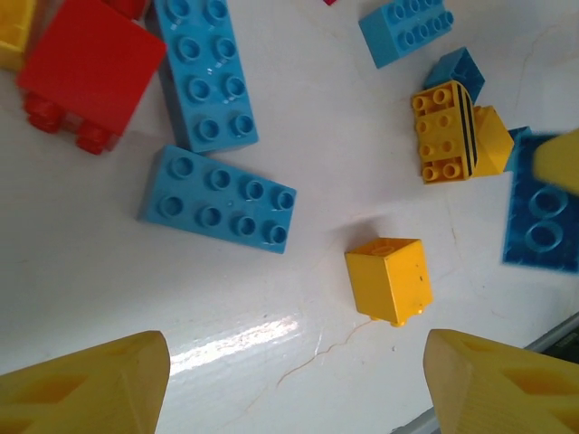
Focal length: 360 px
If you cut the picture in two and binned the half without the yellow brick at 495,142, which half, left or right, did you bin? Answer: left
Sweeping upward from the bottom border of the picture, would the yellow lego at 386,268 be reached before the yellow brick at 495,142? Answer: yes
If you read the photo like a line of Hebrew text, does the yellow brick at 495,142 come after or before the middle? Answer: before
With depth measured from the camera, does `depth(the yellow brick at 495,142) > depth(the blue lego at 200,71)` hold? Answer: yes
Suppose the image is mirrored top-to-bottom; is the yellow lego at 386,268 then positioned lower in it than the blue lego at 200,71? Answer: no
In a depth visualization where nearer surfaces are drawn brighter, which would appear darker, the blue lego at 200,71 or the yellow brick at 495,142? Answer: the yellow brick
